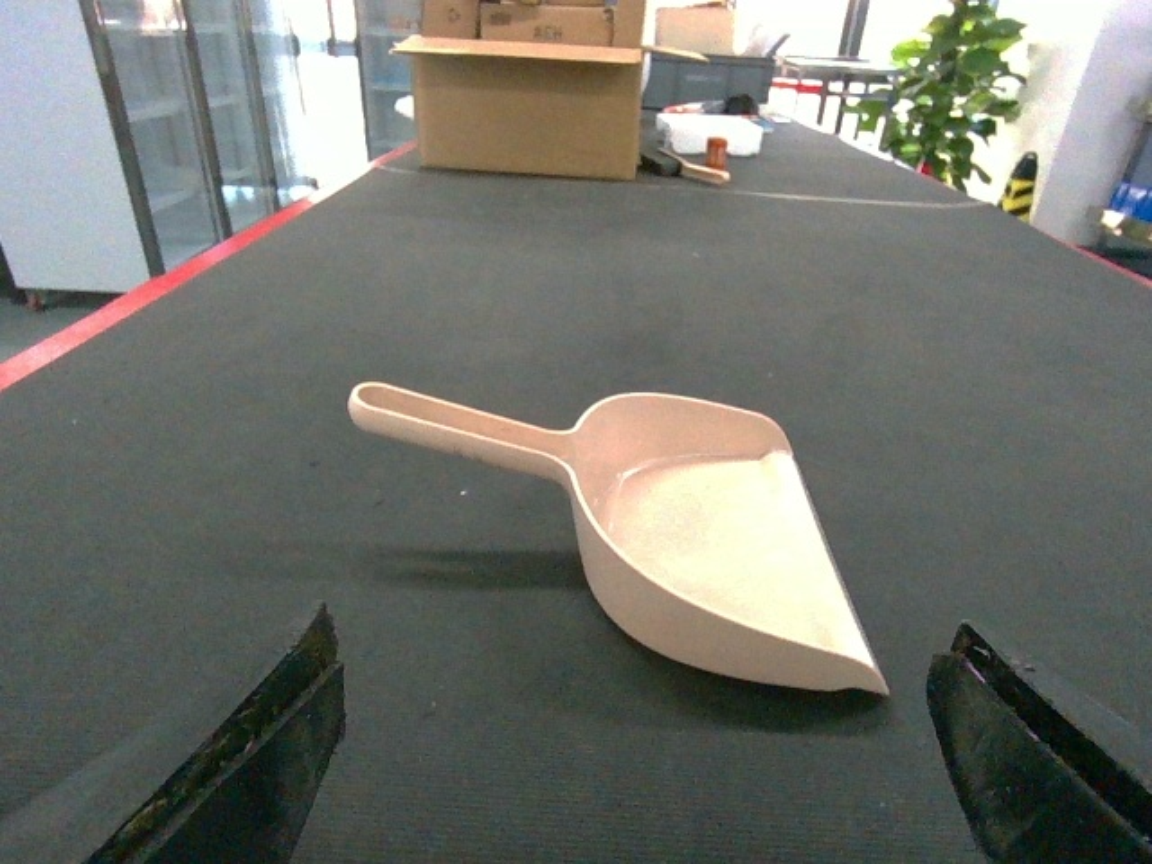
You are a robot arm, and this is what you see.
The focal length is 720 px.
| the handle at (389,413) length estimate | 12 centimetres |
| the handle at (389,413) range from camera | 38 centimetres |
